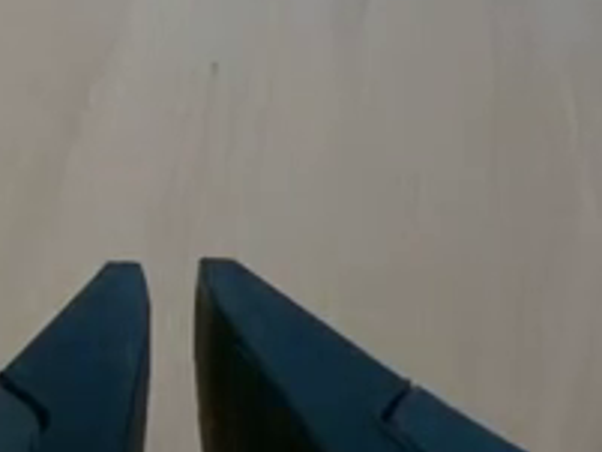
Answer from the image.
Determine whether the spot at <130, 163> is positioned at a distance of less than 400 millimeters from the camera. Return JSON.
Answer: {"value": true}
How far away does the spot at <339, 94> sit from the point where this was shot in millimetres? Return JSON.
Answer: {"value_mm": 184}
How far does the camera sit from the spot at <309, 22> in millimetres? Return JSON.
Answer: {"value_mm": 193}
From where this photo was taken, how far away is the spot at <127, 318> in millimetres? Return JSON.
Answer: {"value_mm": 88}
For this image, is the spot at <570, 354> less than 100 millimeters away from the camera? Return JSON.
Answer: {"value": false}
Need the closer of the spot at <28, 208> and the spot at <351, 393> to the camera. Return JSON.
Answer: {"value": "spot at <351, 393>"}
Distance between the spot at <570, 354> and the spot at <130, 163> please
Use millimetres. Return JSON.
Answer: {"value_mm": 77}
From the spot at <309, 22>, how far is the spot at <127, 318> in millimetres? Return JSON.
Answer: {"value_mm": 117}
